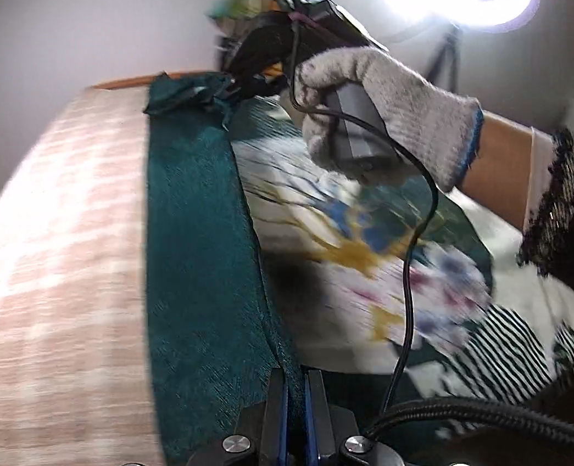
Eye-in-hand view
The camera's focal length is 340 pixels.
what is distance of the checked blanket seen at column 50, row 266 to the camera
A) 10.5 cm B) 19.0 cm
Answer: B) 19.0 cm
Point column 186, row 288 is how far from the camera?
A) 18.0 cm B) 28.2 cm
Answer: A) 18.0 cm
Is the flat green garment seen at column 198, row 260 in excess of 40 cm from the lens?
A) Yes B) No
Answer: B) No
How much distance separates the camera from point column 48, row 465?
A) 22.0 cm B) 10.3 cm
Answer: B) 10.3 cm
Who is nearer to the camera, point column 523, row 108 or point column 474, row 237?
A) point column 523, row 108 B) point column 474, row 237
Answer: B) point column 474, row 237
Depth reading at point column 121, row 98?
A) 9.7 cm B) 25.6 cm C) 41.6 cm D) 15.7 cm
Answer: C) 41.6 cm
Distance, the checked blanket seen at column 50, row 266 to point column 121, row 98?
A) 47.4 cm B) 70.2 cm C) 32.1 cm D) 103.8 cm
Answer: C) 32.1 cm
